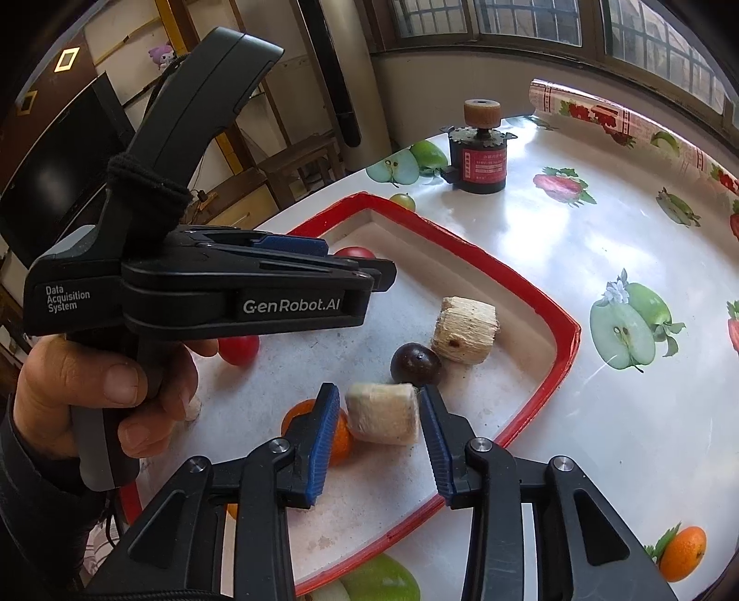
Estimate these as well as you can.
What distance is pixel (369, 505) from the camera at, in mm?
122 mm.
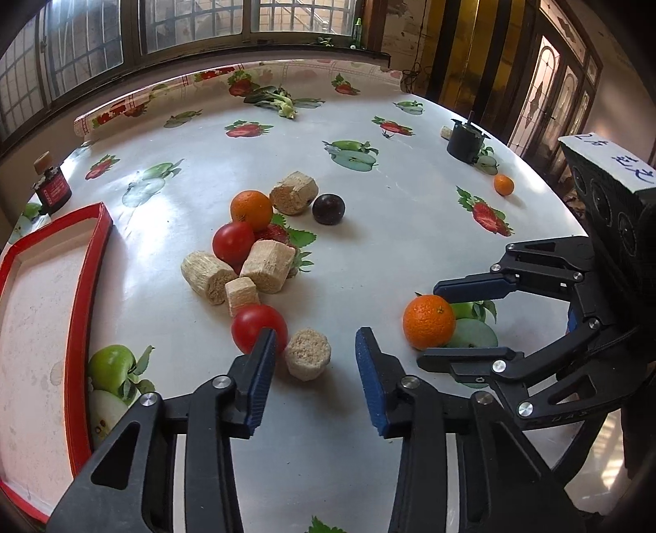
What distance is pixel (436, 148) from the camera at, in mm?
366 mm.
